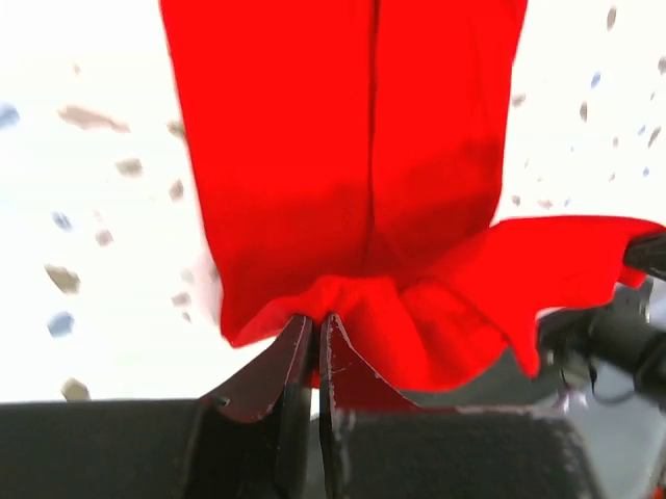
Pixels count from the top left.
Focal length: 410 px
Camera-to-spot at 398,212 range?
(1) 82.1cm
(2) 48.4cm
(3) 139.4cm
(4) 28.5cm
(4)
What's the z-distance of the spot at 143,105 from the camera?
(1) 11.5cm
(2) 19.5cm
(2)
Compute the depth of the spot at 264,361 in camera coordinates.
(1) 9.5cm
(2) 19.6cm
(1)
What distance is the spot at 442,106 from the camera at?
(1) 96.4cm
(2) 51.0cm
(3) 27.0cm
(3)
